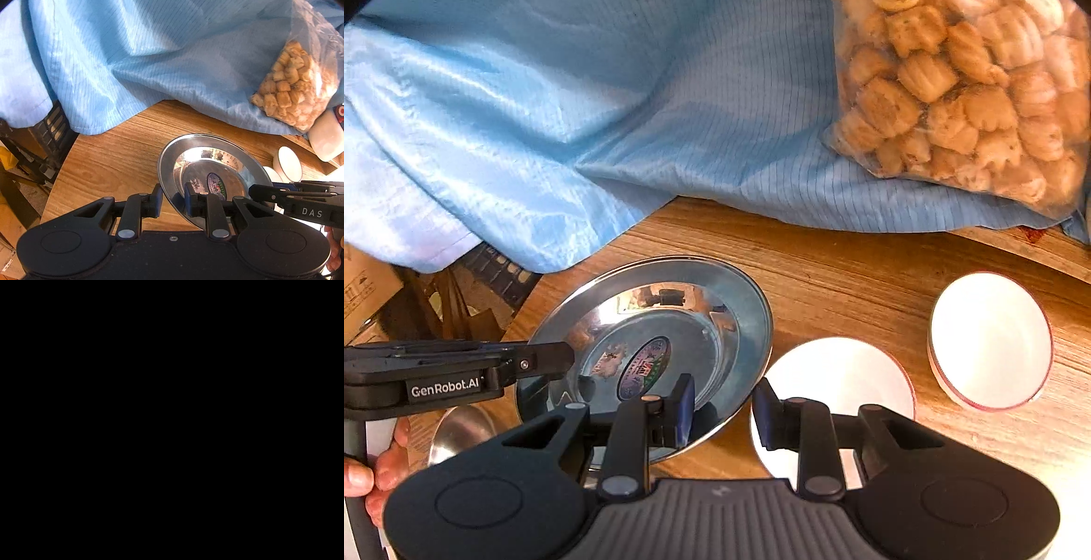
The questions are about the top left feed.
The range from the camera to the shiny steel plate at pixel <215, 163> is 21.5 cm.
Going straight from the blue cloth at pixel <150, 60> to the black crate at pixel <49, 134> covers 20.4 cm.
The distance from the camera to the blue cloth at pixel <150, 60> is 24.1 cm.
